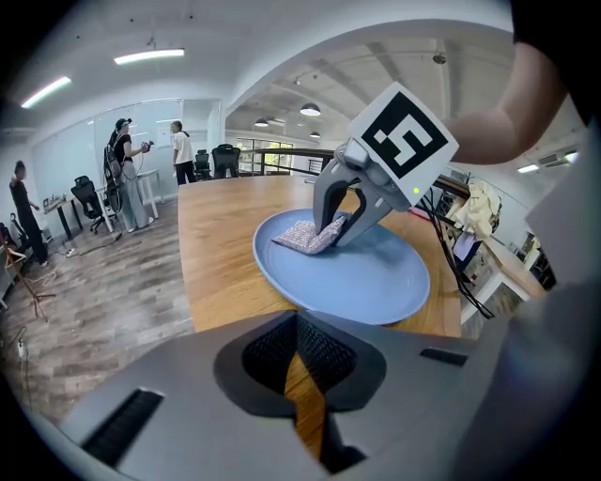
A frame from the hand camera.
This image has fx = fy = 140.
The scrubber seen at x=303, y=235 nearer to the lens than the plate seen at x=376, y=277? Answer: Nope.
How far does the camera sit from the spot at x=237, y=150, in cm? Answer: 214.8 cm.
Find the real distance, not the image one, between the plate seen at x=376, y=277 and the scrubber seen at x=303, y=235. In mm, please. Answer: 123 mm.
